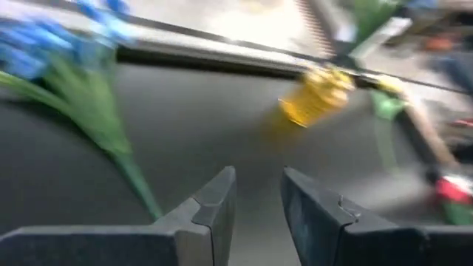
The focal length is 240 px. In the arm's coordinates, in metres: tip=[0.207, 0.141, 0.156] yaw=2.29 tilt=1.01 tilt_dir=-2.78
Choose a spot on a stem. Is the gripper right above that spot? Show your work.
Stem: pixel (123, 158)
Where the gripper would land: (165, 236)
Error right in the image ≈ -0.055 m
Error up in the image ≈ 0.072 m
Image right, in the arm's axes = (cos(yaw), sin(yaw)) = (cos(2.29), sin(2.29)) = (-0.659, 0.752)
Image up, in the arm's axes = (-sin(yaw), cos(yaw)) = (-0.752, -0.659)
Move = error right * image right + error up * image up = -0.055 * (-0.659, 0.752) + 0.072 * (-0.752, -0.659) = (-0.018, -0.089) m
Goal = tip + move = (0.207, 0.141) + (-0.018, -0.089) = (0.189, 0.052) m
Length of the move = sqrt((-0.018)^2 + (-0.089)^2) = 0.091 m
Lined up (within 0.02 m)? 0.091 >= 0.02, so no
